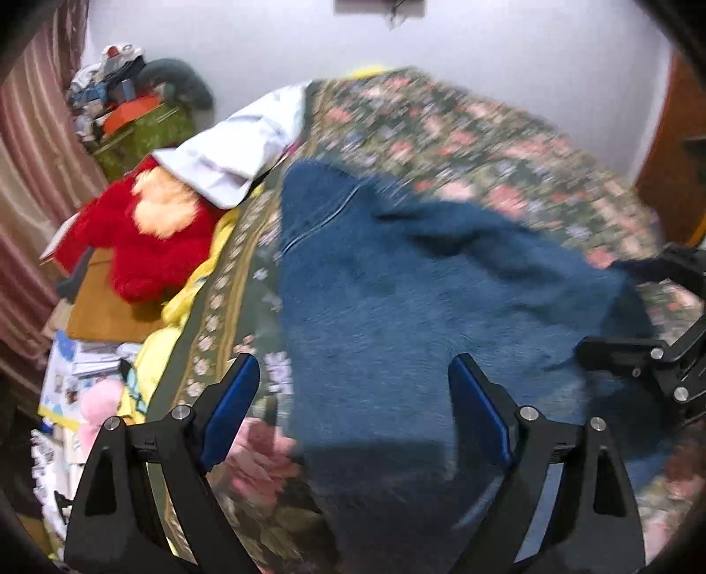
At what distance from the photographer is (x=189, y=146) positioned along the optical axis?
0.375m

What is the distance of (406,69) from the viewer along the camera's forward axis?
53.7cm

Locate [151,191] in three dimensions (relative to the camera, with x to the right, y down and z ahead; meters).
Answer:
(-0.300, -0.138, 0.303)

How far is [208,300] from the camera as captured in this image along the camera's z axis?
0.205m

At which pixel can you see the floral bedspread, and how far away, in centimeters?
(463,133), 48.0 centimeters

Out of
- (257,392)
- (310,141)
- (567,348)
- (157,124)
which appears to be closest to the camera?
(567,348)

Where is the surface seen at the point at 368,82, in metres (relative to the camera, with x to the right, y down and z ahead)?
(0.037, -0.489, 0.526)

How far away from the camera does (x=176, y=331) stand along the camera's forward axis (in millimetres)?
195

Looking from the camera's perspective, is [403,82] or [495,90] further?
[495,90]

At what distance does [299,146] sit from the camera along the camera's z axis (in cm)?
40.5

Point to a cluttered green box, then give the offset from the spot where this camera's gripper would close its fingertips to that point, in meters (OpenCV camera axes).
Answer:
[146, 128], offset (-0.932, -0.735, 0.665)

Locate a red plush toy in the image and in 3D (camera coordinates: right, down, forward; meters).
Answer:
[146,239], at (-0.278, -0.061, 0.283)

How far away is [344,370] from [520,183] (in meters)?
0.338

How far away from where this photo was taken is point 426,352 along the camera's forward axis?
4.78 inches

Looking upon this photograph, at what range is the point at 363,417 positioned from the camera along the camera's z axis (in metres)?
0.112

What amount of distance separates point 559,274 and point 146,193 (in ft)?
1.556

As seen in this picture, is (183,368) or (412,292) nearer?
(412,292)

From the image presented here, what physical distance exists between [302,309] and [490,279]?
104 mm

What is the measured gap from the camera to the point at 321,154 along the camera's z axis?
1.244 ft

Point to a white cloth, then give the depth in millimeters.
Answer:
[238,150], 393 millimeters

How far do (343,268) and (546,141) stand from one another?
586 millimetres

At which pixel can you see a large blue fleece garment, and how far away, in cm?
(397, 300), 13.8 cm
